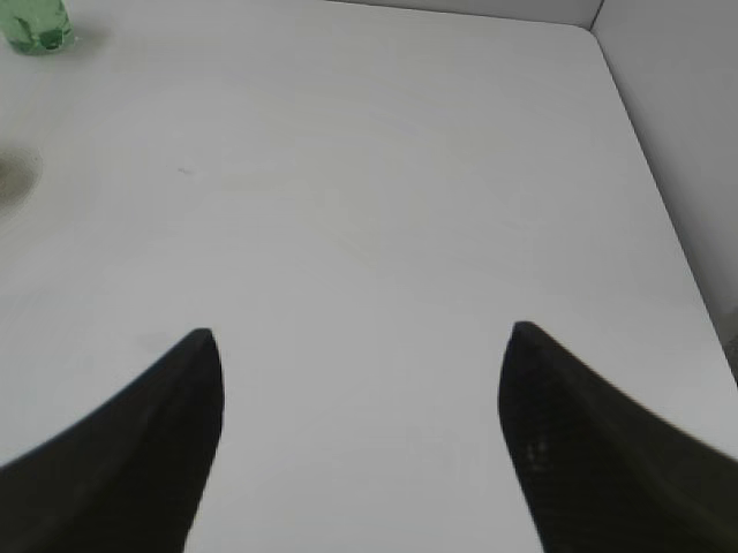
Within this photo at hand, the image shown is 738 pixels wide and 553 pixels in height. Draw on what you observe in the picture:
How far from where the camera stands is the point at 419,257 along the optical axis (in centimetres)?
42.7

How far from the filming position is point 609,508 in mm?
78

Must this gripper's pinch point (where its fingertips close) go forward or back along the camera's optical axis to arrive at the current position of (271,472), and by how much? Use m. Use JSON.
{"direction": "forward", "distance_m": 0.205}

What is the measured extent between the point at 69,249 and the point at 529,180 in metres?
0.365

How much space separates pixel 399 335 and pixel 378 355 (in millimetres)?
21

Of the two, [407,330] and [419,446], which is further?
[407,330]

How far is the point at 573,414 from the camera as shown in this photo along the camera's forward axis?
0.089 metres

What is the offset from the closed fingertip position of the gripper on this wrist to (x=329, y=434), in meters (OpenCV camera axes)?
(-0.024, 0.083, 0.220)

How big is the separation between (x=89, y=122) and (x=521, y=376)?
18.89 inches

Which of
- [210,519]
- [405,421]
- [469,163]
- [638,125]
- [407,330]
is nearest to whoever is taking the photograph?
[210,519]

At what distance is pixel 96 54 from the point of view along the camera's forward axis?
1.768 ft

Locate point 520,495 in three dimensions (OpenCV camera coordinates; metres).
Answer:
(0.086, 0.139, 0.330)

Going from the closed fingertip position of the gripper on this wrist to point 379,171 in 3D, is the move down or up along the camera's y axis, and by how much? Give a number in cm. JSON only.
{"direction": "up", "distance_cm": 9.7}

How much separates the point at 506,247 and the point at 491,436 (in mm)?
152

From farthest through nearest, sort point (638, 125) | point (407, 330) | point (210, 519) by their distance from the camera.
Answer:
point (638, 125), point (407, 330), point (210, 519)

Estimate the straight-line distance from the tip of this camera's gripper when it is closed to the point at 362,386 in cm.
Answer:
24.8

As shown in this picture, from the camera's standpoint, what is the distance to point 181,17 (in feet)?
1.924

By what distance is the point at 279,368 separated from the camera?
36.5 cm

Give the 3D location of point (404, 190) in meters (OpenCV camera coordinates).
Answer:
(0.027, -0.054, 0.467)

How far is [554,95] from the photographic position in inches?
22.15

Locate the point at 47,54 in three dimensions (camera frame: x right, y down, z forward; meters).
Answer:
(-0.302, -0.188, 0.533)

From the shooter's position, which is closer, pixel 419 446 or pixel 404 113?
pixel 419 446

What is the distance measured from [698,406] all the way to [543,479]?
1.094 ft

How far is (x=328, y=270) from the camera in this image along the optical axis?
0.413 meters

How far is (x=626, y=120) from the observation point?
0.548m

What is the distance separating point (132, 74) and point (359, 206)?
10.16 inches

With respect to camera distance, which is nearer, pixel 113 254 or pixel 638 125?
pixel 113 254
